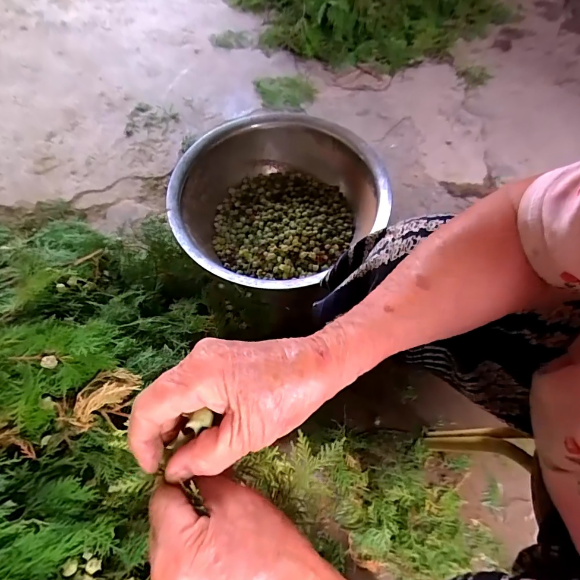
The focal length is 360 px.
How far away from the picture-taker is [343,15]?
3.588 ft

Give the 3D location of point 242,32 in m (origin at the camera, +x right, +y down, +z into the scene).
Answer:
(-0.155, -0.843, 1.188)

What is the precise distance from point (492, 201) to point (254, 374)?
216mm

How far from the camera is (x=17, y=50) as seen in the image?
1.15 metres

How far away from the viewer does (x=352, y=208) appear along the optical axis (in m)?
0.86

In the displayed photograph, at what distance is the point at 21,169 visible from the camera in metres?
0.95

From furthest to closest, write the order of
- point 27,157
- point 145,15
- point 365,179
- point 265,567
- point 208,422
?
point 145,15, point 27,157, point 365,179, point 208,422, point 265,567

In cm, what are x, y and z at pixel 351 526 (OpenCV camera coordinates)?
(10.3, 39.4, 60.4)

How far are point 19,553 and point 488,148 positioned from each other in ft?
4.03

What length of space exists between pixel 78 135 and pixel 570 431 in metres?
1.22

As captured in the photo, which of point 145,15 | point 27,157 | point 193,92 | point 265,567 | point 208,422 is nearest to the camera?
point 265,567

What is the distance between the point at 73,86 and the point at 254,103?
0.54 metres

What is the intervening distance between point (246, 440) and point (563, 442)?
0.25 meters

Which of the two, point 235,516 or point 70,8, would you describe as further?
point 70,8

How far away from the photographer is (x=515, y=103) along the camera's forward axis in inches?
43.54

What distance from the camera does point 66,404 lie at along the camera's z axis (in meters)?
0.41

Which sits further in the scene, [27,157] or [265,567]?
[27,157]

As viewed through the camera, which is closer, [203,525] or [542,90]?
[203,525]

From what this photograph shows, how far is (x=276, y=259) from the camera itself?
31.07 inches

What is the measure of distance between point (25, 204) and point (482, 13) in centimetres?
166.5

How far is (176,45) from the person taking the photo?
3.942 feet

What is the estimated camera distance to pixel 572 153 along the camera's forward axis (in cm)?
105.8

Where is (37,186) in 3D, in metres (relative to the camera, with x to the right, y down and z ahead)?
(-0.651, -0.267, 0.932)
